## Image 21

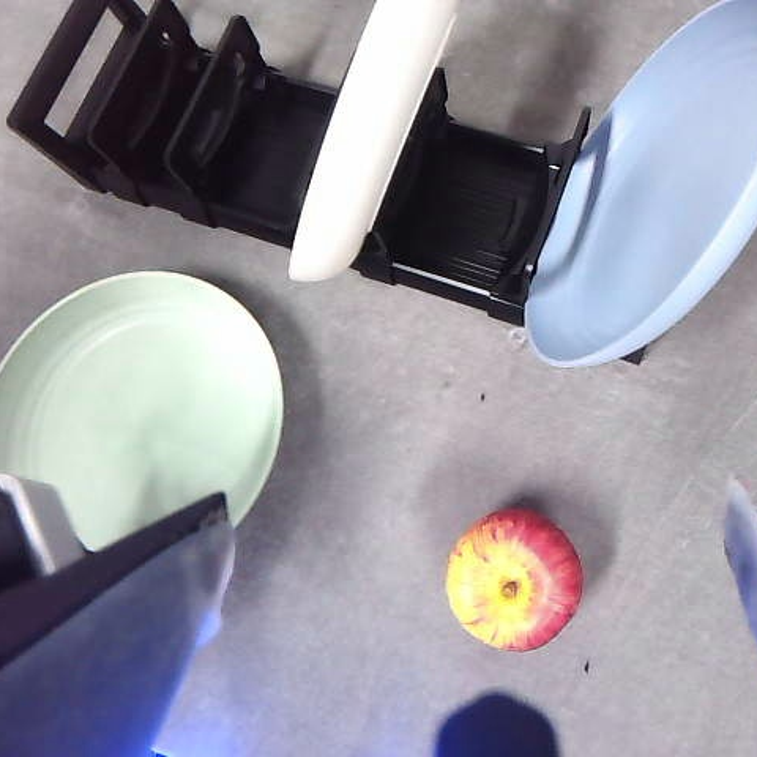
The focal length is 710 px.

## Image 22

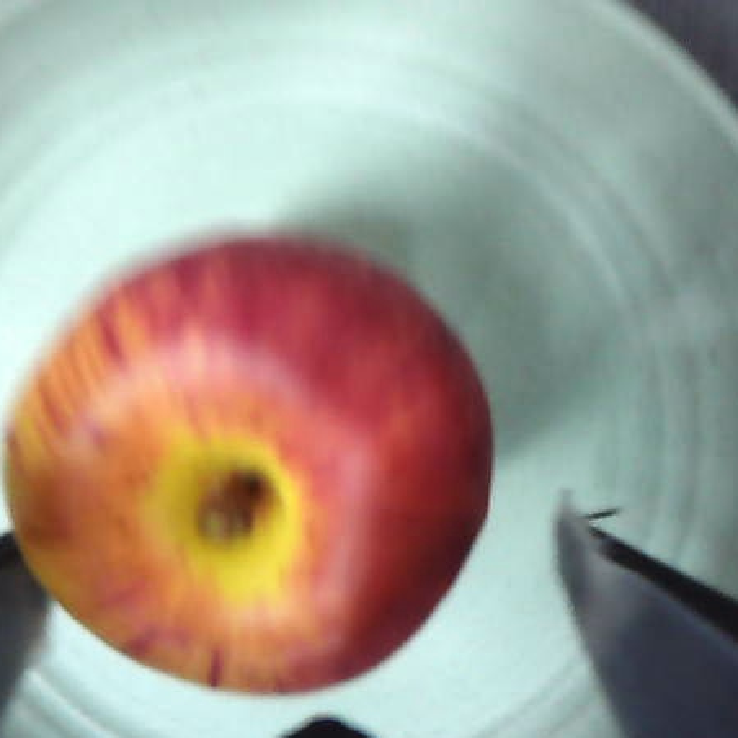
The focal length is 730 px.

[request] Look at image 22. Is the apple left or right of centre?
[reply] Left.
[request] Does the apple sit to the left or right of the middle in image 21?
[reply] Right.
